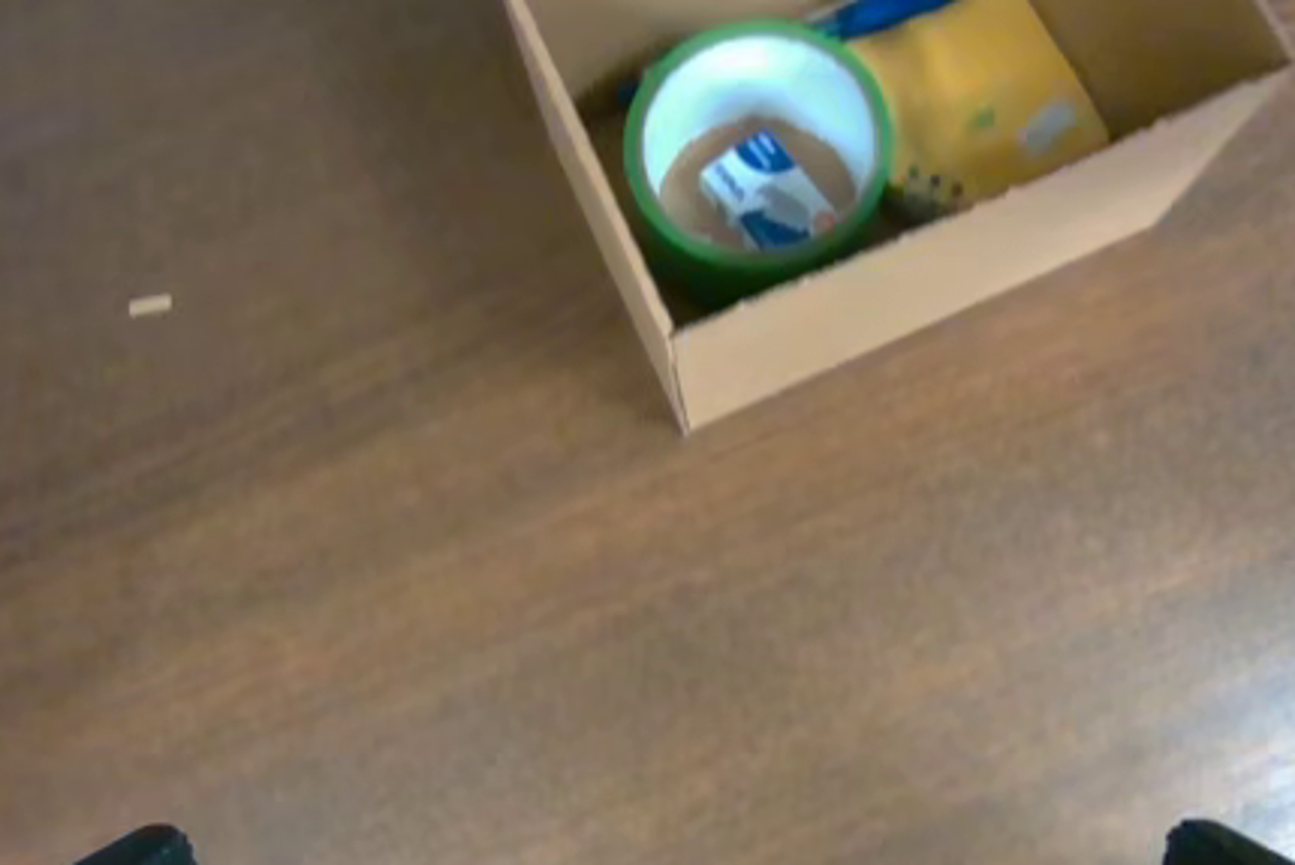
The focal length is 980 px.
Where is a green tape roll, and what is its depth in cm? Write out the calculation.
Location: (754, 70)
Opposite edges: (632, 195), (887, 110)
Apparent size = √((887 - 632)² + (195 - 110)²) = 269 px
True size ≈ 9.0 cm
Depth = focal length · true size / apparent size = 980 · 9.0 / 269 = 32.8 cm
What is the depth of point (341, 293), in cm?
37.9
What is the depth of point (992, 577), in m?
0.35
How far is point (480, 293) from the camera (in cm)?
37.6
